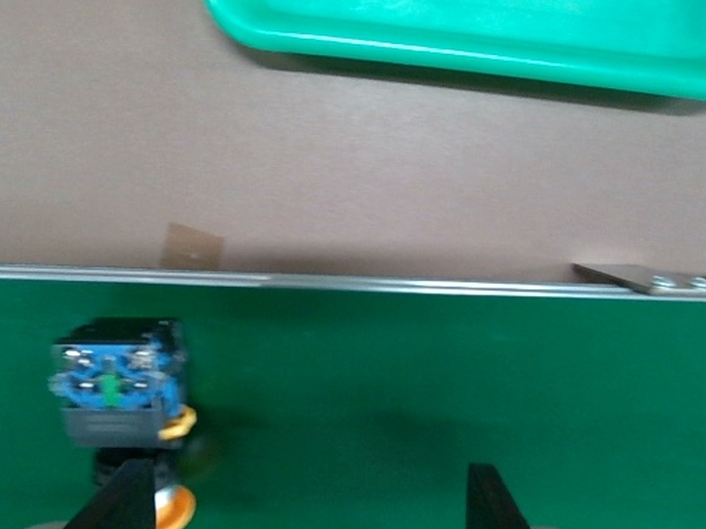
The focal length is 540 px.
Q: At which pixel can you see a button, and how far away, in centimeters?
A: 120,391, 17.6 cm
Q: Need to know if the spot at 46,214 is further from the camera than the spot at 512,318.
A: yes
